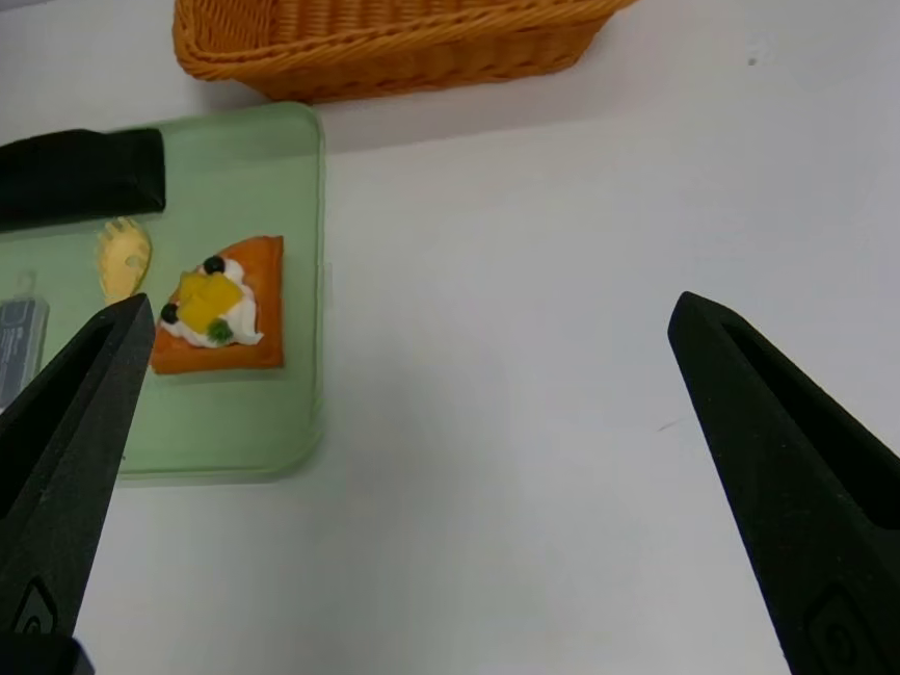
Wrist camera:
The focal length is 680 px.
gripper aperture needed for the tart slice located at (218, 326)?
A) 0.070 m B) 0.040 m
A

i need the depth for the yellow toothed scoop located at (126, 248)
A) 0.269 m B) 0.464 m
B

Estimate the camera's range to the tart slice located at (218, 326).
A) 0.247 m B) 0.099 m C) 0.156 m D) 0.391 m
D

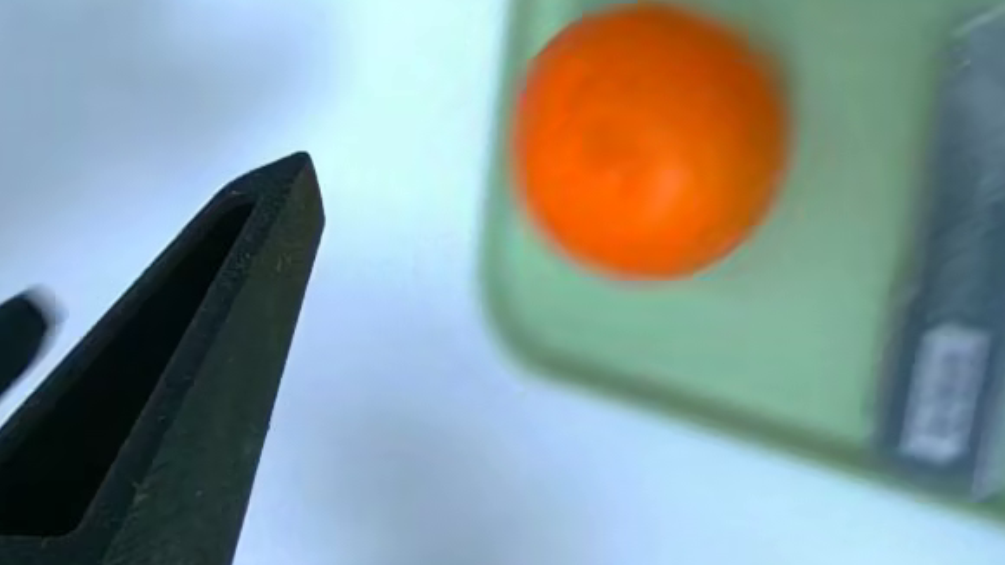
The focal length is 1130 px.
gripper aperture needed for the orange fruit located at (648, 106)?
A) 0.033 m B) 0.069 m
B

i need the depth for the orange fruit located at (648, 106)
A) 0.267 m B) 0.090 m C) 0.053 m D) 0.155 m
A

